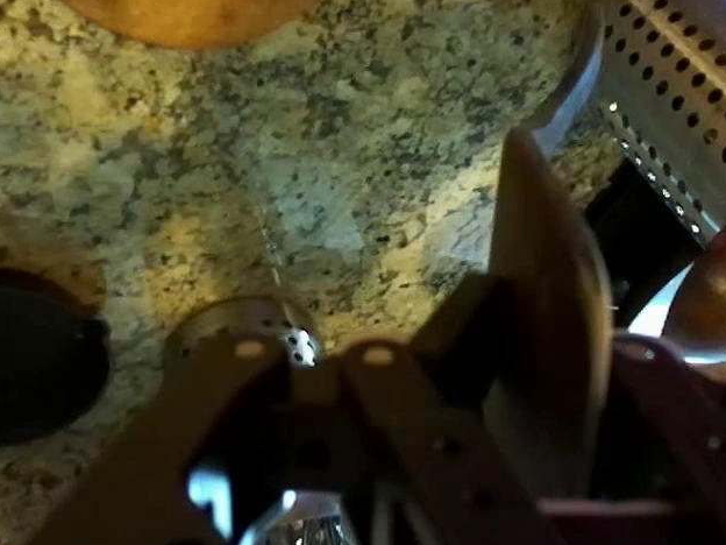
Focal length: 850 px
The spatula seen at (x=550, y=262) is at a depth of 13.8 centimeters.
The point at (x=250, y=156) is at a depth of 51.8 centimeters.
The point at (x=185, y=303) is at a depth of 58.9 centimeters.
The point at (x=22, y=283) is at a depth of 52.7 centimeters.
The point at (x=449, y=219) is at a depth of 60.5 centimeters.
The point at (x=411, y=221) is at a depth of 59.6 centimeters.
